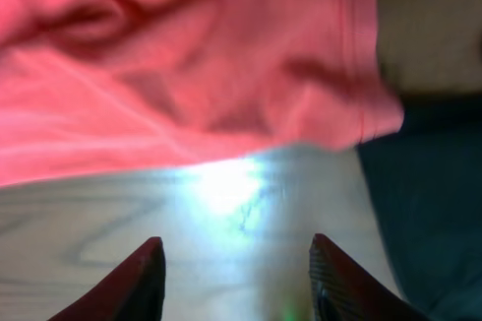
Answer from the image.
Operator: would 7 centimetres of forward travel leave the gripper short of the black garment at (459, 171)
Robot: Yes.
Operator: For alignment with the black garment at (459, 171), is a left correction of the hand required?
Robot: No.
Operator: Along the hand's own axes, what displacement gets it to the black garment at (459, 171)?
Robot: Right by 13.5 centimetres / down by 2.3 centimetres / forward by 9.6 centimetres.
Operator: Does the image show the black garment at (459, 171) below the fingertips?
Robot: No.
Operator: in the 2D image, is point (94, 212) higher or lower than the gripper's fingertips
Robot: Higher.
